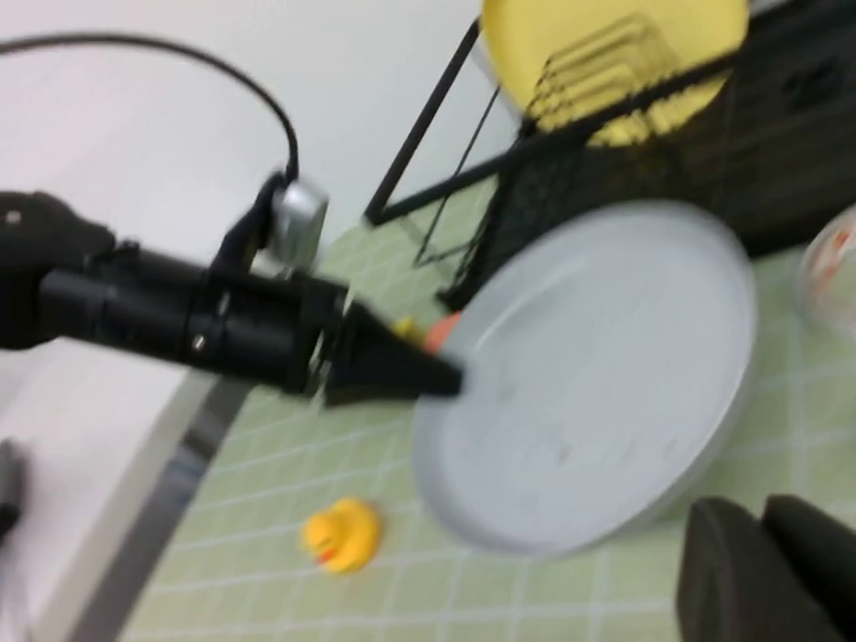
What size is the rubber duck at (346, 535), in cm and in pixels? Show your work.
Actual span: about 4.7 cm
Edge pixels: (314, 555), (379, 517)
Apparent span = sqrt((379 - 314)^2 + (555 - 517)^2) = 75 px
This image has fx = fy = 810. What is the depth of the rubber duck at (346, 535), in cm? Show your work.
Depth = focal length * actual span / apparent span = 810 * 4.7 / 75 = 50.8 cm
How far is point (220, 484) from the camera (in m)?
0.70
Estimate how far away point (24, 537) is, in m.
0.87
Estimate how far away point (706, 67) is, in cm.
39.6
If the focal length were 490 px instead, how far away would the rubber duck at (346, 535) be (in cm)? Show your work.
Depth = focal length * actual span / apparent span = 490 * 4.7 / 75 = 30.7 cm
